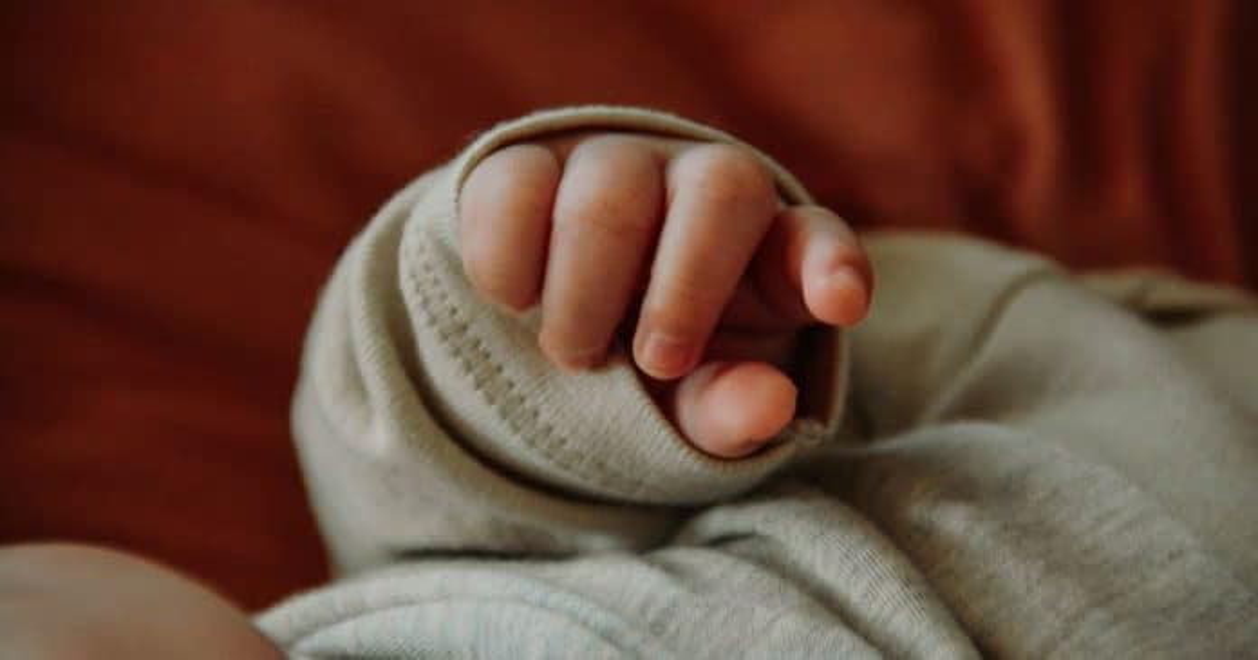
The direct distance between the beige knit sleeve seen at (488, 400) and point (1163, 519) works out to 84 millimeters.
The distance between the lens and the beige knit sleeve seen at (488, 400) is 255 millimeters.
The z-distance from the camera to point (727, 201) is 230 millimeters.
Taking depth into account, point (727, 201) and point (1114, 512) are 66 millimeters apart.
